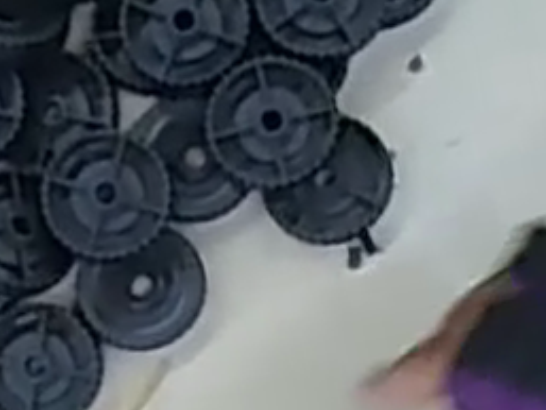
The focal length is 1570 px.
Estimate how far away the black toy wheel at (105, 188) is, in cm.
53.8
